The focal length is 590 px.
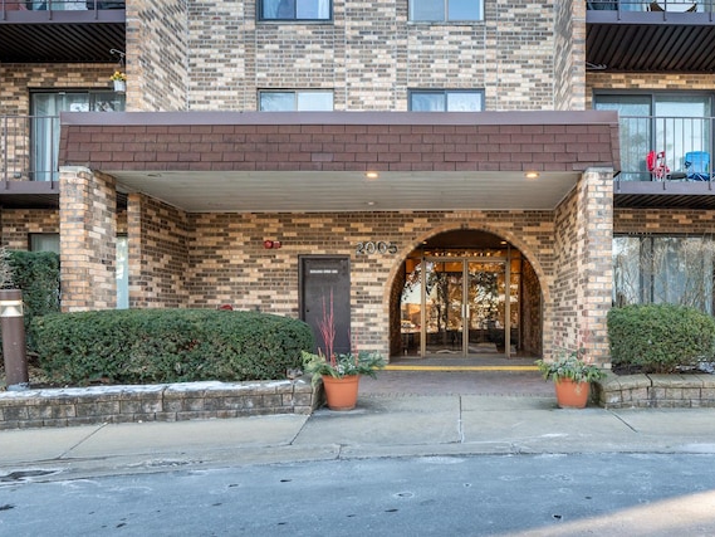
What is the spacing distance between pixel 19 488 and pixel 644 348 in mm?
7063

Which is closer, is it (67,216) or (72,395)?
(72,395)

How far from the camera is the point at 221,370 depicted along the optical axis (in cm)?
750

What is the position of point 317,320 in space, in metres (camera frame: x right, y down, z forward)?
(-0.83, 1.06, 12.18)

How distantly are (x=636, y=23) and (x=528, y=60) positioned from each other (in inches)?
81.7

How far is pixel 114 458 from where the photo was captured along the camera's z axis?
18.5 feet

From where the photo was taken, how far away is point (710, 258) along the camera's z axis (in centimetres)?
1020

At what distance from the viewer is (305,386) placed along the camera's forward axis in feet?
23.8

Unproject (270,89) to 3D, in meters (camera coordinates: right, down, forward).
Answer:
(-1.80, -3.70, 12.23)

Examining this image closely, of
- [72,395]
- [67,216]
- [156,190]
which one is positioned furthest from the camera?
[156,190]

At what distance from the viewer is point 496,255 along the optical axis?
13.4 meters

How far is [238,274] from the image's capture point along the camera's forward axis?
12027 millimetres

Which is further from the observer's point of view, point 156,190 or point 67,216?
point 156,190

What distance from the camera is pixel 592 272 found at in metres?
8.49

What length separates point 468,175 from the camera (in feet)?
29.2

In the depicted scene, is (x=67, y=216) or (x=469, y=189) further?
(x=469, y=189)

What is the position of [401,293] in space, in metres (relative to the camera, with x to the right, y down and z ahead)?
(1.00, 0.57, 13.41)

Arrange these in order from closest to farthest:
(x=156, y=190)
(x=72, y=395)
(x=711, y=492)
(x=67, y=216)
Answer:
(x=711, y=492) → (x=72, y=395) → (x=67, y=216) → (x=156, y=190)

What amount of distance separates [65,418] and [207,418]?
63.6 inches

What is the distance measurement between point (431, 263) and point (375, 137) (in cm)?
542

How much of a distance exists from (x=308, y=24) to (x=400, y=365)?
7216 mm

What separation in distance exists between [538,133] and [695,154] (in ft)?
15.2

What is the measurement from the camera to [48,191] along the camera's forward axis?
395 inches
